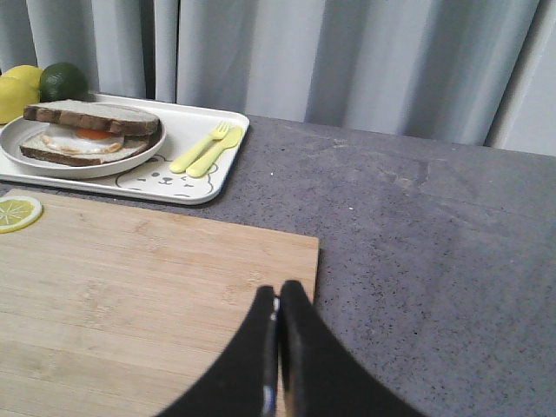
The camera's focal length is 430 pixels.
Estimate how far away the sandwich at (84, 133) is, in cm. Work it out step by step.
True size ≈ 13.3 cm
Edges: (44, 129), (153, 142)
Size in the image = √((153 - 44)² + (142 - 129)²) = 110 px
Depth = focal length × true size / size in the image = 430 × 13.3 / 110 = 52.0 cm
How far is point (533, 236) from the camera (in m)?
0.49
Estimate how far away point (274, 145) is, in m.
0.64
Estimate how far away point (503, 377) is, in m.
0.33
